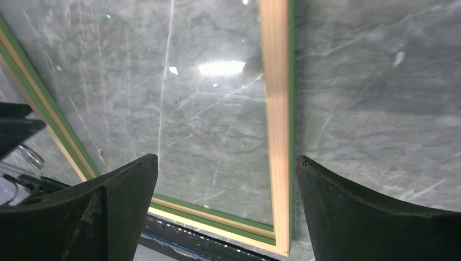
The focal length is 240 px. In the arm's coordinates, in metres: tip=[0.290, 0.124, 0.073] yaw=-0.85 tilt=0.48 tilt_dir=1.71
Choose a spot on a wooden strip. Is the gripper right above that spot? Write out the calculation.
Wooden strip: pixel (273, 42)
Spot straight below the gripper: (259, 110)
Offset right in the picture ≈ 0.012 m
Offset up in the picture ≈ 0.062 m
Picture right, in the arm's axes = (cos(yaw), sin(yaw)) = (cos(-0.85), sin(-0.85)) = (0.660, -0.751)
Picture up, in the arm's axes = (-sin(yaw), cos(yaw)) = (0.751, 0.660)
Move = offset right × picture right + offset up × picture up = 0.012 × (0.660, -0.751) + 0.062 × (0.751, 0.660) = (0.054, 0.032) m
New position = tip + move = (0.290, 0.124) + (0.054, 0.032) = (0.344, 0.156) m
Distance to move = √(0.054² + 0.032²) = 0.063 m
Lined up (within 0.02 m)? 0.063 ≥ 0.02, so no
